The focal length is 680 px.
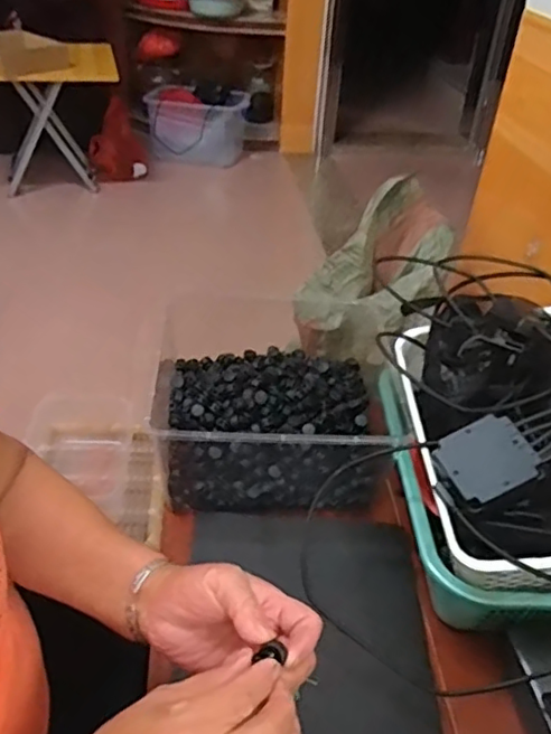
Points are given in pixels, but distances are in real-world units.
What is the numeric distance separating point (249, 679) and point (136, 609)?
128 millimetres

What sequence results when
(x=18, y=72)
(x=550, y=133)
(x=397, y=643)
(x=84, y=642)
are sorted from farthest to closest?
(x=18, y=72) > (x=550, y=133) > (x=397, y=643) > (x=84, y=642)

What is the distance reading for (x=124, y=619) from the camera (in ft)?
1.578

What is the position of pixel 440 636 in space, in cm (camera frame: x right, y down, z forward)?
(17.2, 28.0, 69.4)

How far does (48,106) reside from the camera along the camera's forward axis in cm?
264.5

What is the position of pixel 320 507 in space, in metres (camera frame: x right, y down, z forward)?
(0.055, 0.170, 0.812)

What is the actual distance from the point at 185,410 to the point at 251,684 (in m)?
0.506

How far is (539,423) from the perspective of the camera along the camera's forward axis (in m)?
0.657

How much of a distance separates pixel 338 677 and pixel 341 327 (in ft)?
1.876

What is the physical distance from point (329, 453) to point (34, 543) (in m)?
0.392

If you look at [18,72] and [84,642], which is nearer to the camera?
[84,642]

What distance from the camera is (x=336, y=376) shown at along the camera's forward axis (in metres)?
0.894

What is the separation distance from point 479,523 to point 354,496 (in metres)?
0.196

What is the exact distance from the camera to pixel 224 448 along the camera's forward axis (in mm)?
819

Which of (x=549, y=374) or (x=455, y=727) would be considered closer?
(x=455, y=727)

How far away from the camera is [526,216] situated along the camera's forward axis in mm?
1143

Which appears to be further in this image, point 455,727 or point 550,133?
point 550,133

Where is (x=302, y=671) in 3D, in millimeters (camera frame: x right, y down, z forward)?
(18, 199, 432)

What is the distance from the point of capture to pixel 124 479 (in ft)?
3.668

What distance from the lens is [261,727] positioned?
0.354 m

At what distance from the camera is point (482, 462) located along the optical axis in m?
0.625

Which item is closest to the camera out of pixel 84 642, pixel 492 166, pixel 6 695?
pixel 6 695

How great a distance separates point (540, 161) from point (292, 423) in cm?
60.3
